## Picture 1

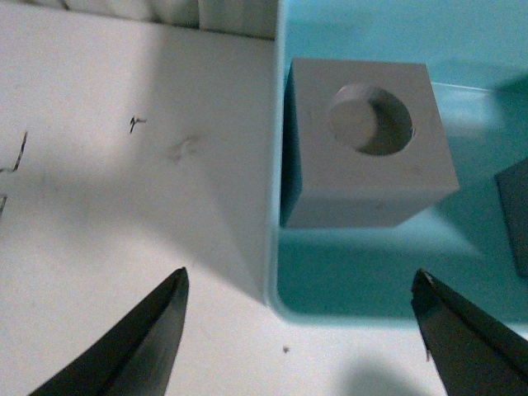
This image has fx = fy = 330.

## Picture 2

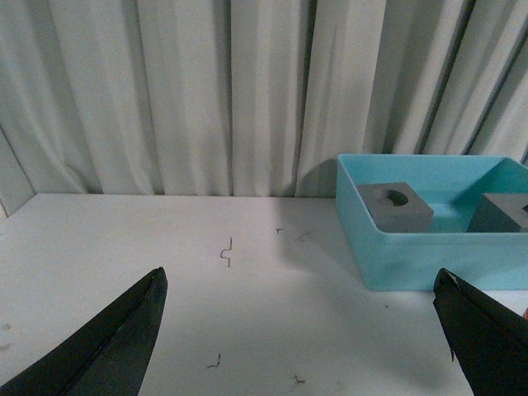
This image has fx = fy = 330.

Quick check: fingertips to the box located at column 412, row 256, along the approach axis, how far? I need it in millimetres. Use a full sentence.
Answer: In the pointing direction, the distance still to close between the jaws and the box located at column 412, row 256 is 238mm.
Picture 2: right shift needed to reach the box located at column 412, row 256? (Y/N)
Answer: Y
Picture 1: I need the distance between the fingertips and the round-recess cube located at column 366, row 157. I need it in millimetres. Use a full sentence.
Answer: From the end effector fingertips to the round-recess cube located at column 366, row 157 it is 111mm.
